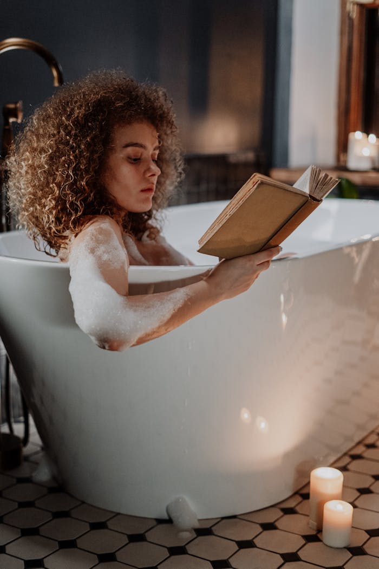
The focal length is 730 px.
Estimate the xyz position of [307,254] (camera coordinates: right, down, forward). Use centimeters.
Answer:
(28, -7, 173)

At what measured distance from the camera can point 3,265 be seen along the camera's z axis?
1.66m

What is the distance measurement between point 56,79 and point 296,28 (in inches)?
81.9

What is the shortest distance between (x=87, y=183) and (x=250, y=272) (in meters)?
0.40

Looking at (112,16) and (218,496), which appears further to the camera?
(112,16)

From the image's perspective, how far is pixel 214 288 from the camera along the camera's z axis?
1425 mm

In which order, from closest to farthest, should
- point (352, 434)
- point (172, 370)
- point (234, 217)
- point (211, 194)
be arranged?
point (234, 217) < point (172, 370) < point (352, 434) < point (211, 194)

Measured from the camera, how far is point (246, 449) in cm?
177

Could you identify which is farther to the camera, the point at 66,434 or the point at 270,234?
the point at 66,434

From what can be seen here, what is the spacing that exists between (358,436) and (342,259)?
682mm

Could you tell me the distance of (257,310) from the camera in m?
1.67

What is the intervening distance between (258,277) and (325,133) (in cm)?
263

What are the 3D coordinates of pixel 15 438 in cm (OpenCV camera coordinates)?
(-51, 45, 213)

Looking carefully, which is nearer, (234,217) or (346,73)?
(234,217)

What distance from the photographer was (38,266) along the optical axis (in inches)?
62.7

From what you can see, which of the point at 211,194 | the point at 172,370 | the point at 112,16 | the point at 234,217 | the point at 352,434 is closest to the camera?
the point at 234,217

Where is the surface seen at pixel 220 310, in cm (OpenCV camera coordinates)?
(7, 6, 162)

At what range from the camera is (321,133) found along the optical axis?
4051 millimetres

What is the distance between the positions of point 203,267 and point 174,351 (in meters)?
0.21

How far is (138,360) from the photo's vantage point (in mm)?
1633

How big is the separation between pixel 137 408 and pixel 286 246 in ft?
5.04

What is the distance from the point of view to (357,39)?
392cm

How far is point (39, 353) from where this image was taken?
172 cm
